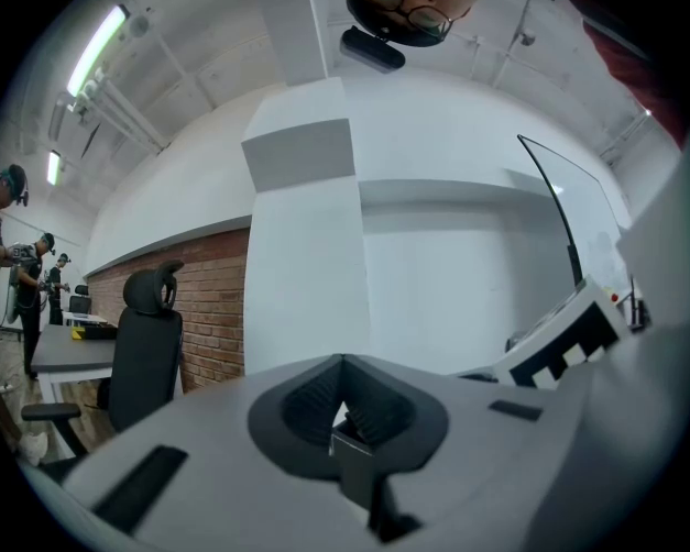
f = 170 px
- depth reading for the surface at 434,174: 0.548 metres
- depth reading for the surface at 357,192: 0.524 metres
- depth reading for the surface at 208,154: 0.788 metres
